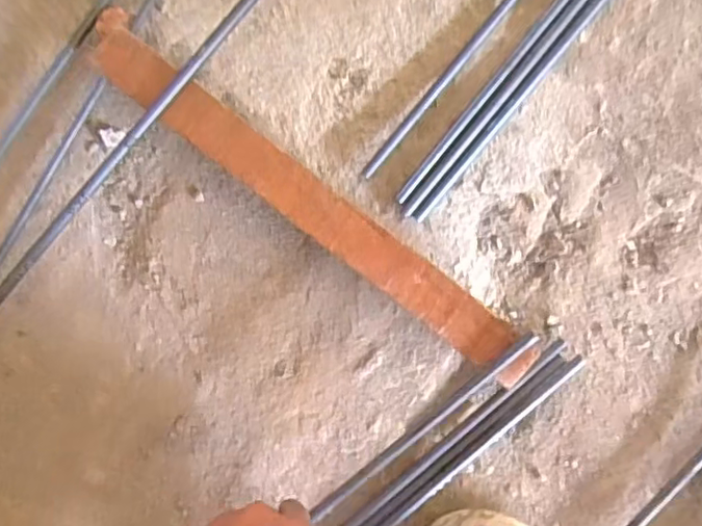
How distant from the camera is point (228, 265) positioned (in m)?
0.50

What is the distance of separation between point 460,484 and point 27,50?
1.562 feet

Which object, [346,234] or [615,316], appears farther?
[615,316]

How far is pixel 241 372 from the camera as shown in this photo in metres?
0.49

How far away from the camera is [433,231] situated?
47.9cm

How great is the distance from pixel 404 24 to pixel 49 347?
0.37 meters

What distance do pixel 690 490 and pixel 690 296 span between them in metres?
0.15

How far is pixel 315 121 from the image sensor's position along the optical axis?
0.49m

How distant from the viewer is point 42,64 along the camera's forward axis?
1.648 feet

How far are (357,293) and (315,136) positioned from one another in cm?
12.3

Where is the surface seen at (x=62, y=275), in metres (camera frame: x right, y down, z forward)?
(-0.227, 0.010, 0.504)

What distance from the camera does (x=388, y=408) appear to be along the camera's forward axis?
487mm

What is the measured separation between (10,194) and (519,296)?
40.5 centimetres

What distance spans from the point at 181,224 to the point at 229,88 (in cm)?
11.0

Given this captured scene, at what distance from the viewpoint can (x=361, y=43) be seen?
0.49 metres

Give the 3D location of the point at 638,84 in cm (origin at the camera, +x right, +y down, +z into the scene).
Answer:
(20.7, -12.9, 46.9)

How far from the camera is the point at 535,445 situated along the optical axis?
1.617 ft

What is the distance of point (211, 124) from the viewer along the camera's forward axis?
1.442 feet

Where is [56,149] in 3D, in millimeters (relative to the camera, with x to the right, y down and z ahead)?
(-230, -89, 503)

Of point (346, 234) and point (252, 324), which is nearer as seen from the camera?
point (346, 234)
